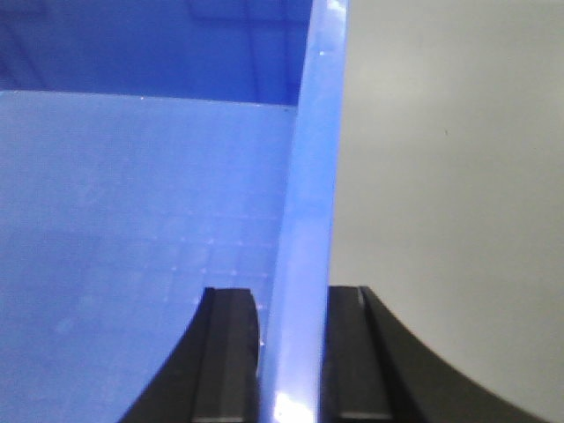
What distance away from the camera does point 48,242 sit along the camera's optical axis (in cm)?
31.0

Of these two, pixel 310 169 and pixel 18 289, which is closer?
pixel 310 169

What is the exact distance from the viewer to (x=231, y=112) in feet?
1.163

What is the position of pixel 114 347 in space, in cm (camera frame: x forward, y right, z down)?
(27.0, -10.2, 9.2)

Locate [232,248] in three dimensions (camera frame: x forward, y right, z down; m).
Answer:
(0.299, -0.034, 0.035)

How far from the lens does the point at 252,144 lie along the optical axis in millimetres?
340

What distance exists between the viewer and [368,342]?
0.095 m

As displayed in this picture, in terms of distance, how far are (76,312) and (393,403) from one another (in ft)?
0.827

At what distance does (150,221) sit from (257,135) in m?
0.106

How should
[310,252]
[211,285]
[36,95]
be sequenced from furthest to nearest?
[36,95] → [211,285] → [310,252]

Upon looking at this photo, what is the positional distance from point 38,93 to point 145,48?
0.127m

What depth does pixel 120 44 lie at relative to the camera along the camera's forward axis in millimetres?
310

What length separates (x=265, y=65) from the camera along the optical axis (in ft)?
1.104

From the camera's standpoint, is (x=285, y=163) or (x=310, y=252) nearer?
(x=310, y=252)

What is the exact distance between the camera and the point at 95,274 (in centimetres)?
29.4

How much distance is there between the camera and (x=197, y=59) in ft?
1.017

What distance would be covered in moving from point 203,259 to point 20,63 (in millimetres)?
225

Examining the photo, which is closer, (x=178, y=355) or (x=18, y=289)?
(x=178, y=355)

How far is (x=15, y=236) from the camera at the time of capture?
0.312 m

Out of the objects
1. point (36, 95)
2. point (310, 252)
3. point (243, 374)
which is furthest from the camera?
point (36, 95)

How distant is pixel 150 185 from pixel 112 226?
0.131ft

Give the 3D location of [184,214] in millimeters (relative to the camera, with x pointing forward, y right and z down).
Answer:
(311, -68, 12)

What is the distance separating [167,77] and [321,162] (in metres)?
0.235
